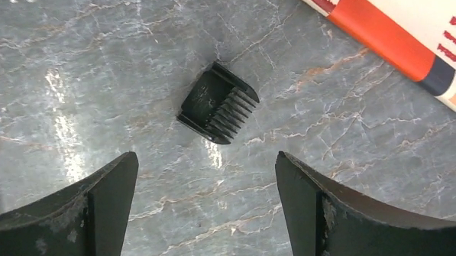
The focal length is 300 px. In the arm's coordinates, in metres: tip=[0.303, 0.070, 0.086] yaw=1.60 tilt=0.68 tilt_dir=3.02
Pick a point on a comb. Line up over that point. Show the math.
Comb: pixel (219, 105)
Going straight down, the gripper lands at: (196, 128)
Offset right in the image ~ 0.017 m
Offset up in the image ~ 0.016 m
Image right, in the arm's axes = (cos(yaw), sin(yaw)) = (cos(1.60), sin(1.60)) = (-0.029, 1.000)
Image up, in the arm's axes = (-sin(yaw), cos(yaw)) = (-1.000, -0.029)
Move = offset right * image right + offset up * image up = 0.017 * (-0.029, 1.000) + 0.016 * (-1.000, -0.029) = (-0.016, 0.017) m
Target = tip + move = (0.303, 0.070) + (-0.016, 0.017) = (0.287, 0.087) m
Distance to move = sqrt((-0.016)**2 + 0.017**2) = 0.023 m
Already lined up (within 0.02 m)? 0.023 >= 0.02, so no
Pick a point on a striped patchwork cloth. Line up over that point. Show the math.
Striped patchwork cloth: pixel (392, 0)
Going straight down, the gripper lands at: (196, 128)
Offset right in the image ~ 0.145 m
Offset up in the image ~ 0.091 m
Image right, in the arm's axes = (cos(yaw), sin(yaw)) = (cos(1.60), sin(1.60)) = (-0.029, 1.000)
Image up, in the arm's axes = (-sin(yaw), cos(yaw)) = (-1.000, -0.029)
Move = offset right * image right + offset up * image up = 0.145 * (-0.029, 1.000) + 0.091 * (-1.000, -0.029) = (-0.095, 0.142) m
Target = tip + move = (0.303, 0.070) + (-0.095, 0.142) = (0.208, 0.212) m
Distance to move = sqrt((-0.095)**2 + 0.142**2) = 0.171 m
Already lined up (within 0.02 m)? 0.171 >= 0.02, so no
